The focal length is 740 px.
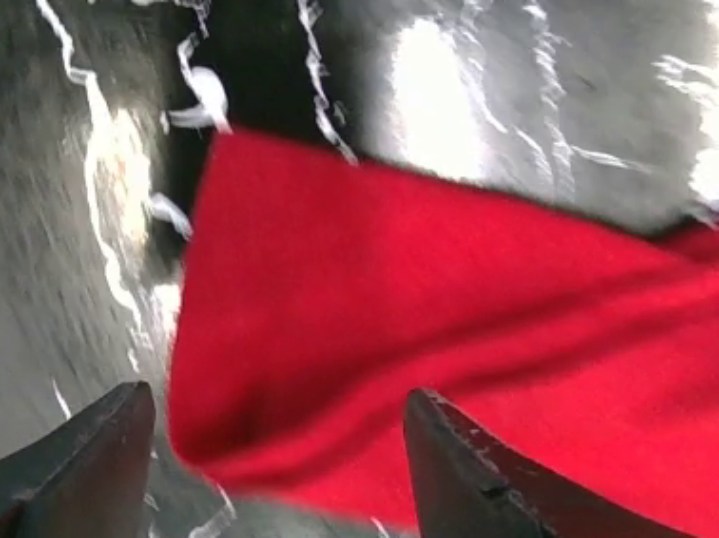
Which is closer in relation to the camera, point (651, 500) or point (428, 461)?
point (428, 461)

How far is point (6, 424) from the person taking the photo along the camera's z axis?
0.191 m

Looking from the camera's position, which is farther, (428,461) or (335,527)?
(335,527)

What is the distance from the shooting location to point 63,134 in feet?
0.545

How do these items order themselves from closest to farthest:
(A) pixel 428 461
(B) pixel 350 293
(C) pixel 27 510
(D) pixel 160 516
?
1. (C) pixel 27 510
2. (A) pixel 428 461
3. (B) pixel 350 293
4. (D) pixel 160 516

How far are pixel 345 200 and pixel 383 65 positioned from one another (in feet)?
0.102

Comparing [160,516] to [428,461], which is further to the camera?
[160,516]

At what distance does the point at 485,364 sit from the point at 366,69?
75 mm

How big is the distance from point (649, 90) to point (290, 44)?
0.082 metres

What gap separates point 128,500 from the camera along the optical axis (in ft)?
0.416

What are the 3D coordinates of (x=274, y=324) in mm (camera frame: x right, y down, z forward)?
(-21, 14, 181)

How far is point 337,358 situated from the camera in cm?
18.5

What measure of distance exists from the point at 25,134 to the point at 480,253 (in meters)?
0.110

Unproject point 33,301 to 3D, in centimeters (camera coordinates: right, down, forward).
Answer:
(-8.2, 0.8, 18.0)

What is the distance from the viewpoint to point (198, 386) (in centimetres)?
18.0

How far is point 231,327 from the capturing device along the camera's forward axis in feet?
0.587

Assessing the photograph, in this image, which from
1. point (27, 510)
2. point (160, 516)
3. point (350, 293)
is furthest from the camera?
point (160, 516)

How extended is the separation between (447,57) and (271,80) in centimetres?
4.0

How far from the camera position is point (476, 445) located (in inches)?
4.44

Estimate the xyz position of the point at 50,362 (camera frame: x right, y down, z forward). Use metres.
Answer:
(-0.081, 0.024, 0.186)

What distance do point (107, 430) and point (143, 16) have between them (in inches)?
3.66

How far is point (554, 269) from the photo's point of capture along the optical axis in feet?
0.592

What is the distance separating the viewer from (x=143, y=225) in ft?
0.577
